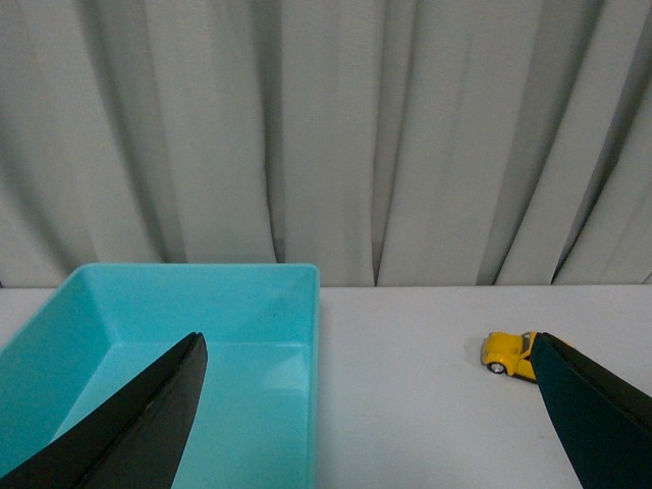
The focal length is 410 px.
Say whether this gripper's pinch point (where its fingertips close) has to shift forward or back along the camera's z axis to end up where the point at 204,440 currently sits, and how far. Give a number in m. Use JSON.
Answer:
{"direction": "forward", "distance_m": 0.252}

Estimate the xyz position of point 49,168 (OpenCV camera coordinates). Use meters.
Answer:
(-0.316, -0.094, 0.461)

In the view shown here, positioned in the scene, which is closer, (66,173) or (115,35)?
(115,35)

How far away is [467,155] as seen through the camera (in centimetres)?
44.0

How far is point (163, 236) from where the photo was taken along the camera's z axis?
511mm

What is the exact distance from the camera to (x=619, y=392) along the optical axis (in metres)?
0.077

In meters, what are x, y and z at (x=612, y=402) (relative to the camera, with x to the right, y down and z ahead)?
(0.054, 0.028, 0.075)

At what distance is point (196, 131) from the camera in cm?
41.6

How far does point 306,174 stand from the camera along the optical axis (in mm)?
452

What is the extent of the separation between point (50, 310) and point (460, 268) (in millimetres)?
461

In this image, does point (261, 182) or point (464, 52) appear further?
point (261, 182)

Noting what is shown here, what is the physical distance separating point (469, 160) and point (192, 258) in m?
0.347

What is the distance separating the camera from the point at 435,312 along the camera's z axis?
51.0 cm

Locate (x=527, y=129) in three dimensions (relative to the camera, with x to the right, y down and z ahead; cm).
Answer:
(22.2, -13.3, 44.6)

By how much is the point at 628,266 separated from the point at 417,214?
31.0cm

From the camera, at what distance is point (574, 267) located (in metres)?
0.540

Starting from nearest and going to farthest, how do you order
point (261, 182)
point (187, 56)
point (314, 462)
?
point (314, 462) < point (187, 56) < point (261, 182)

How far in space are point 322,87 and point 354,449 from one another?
0.339m

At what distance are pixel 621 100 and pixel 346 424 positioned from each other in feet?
1.421

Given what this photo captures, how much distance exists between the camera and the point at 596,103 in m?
0.404

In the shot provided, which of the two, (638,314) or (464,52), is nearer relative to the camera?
(464,52)

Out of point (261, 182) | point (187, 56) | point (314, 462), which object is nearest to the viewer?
point (314, 462)

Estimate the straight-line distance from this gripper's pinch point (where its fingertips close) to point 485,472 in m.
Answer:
0.314

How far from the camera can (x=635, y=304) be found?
0.525 m

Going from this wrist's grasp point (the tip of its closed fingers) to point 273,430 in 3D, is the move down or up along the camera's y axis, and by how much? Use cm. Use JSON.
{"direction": "down", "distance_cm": 13.9}

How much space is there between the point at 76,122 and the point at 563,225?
1.818ft

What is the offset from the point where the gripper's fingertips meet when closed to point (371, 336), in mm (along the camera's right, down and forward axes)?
(44, 78, 369)
